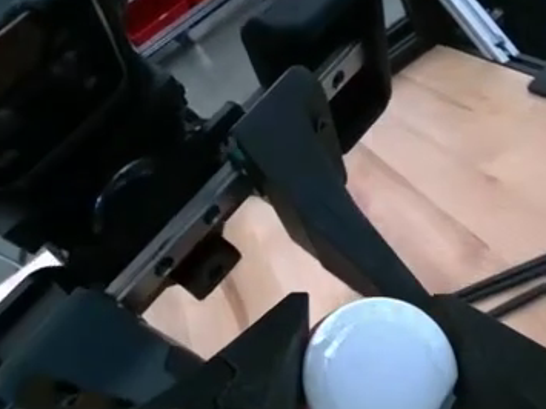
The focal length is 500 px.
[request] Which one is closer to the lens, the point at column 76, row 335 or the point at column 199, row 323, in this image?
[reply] the point at column 76, row 335
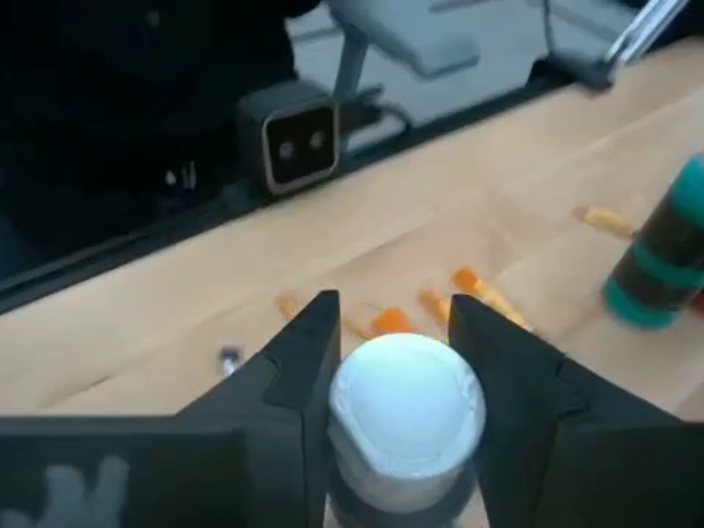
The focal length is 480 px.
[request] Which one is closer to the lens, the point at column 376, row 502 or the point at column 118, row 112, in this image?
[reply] the point at column 376, row 502
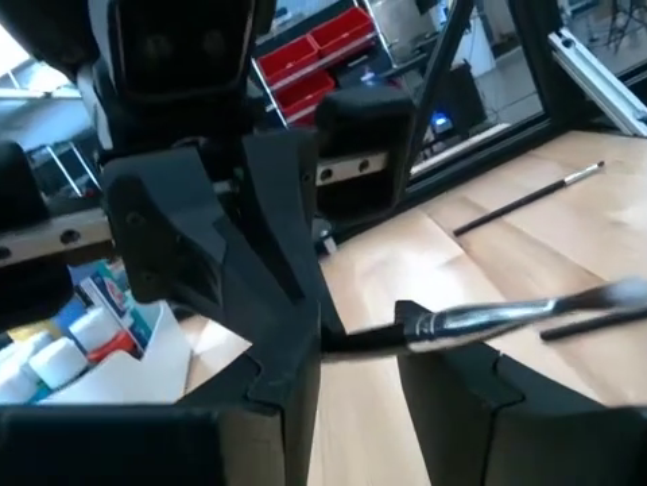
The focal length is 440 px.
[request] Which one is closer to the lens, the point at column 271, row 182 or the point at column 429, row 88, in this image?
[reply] the point at column 271, row 182
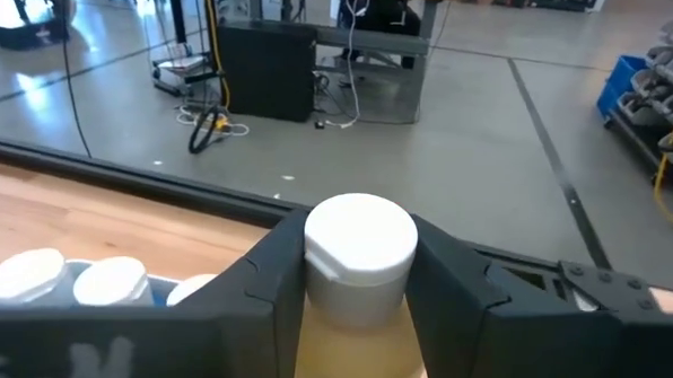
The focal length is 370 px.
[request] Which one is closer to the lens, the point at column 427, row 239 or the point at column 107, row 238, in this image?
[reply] the point at column 427, row 239
